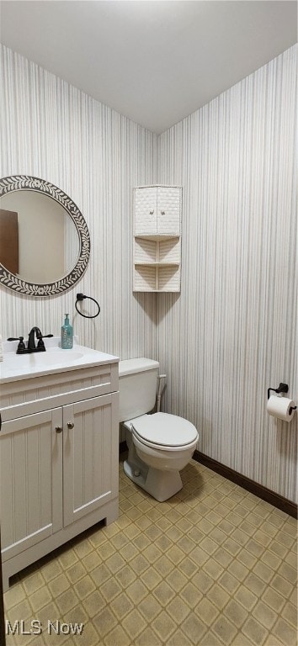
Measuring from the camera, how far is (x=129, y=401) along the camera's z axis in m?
1.99

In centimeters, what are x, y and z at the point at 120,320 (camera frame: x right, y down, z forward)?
(-21, -2, 219)

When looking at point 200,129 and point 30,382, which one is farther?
point 200,129

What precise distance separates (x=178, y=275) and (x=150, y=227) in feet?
1.35

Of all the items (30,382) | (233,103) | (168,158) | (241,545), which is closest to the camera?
(30,382)

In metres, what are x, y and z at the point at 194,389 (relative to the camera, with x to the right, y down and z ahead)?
(0.34, 0.50, 2.17)

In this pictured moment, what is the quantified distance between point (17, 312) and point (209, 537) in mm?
1582

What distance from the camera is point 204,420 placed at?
6.95 ft

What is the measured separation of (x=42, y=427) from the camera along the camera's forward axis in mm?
1275

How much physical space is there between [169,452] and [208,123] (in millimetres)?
2102

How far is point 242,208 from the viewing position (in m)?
1.78

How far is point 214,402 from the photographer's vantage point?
2.04 m

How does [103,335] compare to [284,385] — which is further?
[103,335]

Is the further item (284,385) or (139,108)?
(139,108)

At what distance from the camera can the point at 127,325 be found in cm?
224

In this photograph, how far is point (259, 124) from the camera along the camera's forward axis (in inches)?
65.6

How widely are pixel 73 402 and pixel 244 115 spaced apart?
6.23 feet

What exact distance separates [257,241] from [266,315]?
44 centimetres

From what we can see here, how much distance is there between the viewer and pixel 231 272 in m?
1.86

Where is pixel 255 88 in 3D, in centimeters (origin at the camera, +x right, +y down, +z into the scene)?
(61, -135, 167)

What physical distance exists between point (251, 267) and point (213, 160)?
0.80 metres

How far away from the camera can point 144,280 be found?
2279 mm

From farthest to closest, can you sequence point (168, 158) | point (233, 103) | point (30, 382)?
1. point (168, 158)
2. point (233, 103)
3. point (30, 382)
